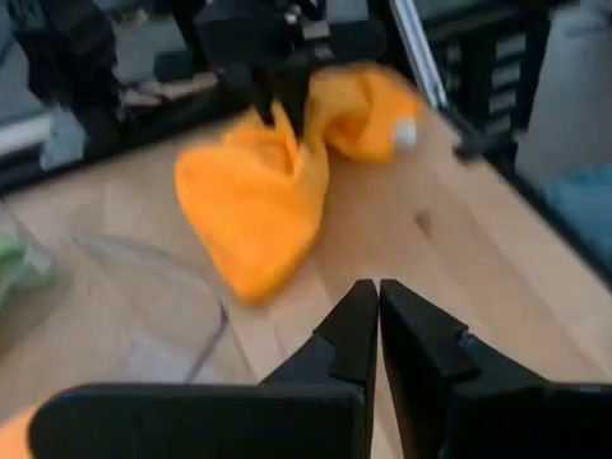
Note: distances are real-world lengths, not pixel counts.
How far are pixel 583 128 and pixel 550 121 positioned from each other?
0.417 ft

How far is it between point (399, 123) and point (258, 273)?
0.216m

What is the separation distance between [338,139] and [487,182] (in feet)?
0.494

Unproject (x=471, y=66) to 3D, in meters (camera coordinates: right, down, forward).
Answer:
(0.229, -0.226, 0.556)

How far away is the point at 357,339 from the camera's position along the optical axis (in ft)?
0.233

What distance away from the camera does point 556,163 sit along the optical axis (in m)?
1.467

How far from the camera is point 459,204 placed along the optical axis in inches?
14.06

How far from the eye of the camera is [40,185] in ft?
1.685

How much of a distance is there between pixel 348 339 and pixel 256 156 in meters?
0.304

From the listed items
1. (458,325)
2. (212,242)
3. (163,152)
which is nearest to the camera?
(458,325)

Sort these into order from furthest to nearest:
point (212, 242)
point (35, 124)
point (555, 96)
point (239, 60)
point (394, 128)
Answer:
point (555, 96) → point (35, 124) → point (394, 128) → point (212, 242) → point (239, 60)

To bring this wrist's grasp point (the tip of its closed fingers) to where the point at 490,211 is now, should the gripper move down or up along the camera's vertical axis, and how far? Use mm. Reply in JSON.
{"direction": "up", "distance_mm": 36}

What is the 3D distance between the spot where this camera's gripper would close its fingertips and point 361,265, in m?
0.232

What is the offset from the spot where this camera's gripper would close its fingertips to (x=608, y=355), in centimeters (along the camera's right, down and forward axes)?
(18.0, 6.2, 14.4)

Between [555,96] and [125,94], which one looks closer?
[125,94]

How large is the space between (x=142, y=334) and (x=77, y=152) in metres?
0.284

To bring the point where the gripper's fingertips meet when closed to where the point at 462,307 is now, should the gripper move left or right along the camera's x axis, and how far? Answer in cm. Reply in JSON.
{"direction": "right", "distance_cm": 9.6}

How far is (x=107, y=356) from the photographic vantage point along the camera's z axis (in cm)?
33.8

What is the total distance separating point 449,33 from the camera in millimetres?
525

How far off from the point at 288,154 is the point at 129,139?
0.816 feet

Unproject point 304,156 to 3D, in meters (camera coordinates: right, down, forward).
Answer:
(-0.001, -0.063, 0.359)

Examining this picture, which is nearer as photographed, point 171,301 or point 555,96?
point 171,301

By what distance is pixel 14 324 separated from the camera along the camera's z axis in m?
0.381

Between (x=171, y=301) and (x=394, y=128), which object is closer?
(x=171, y=301)

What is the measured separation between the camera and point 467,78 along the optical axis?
0.567 meters

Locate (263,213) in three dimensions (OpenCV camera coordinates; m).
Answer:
(-0.035, -0.013, 0.348)

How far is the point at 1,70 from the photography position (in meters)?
3.321
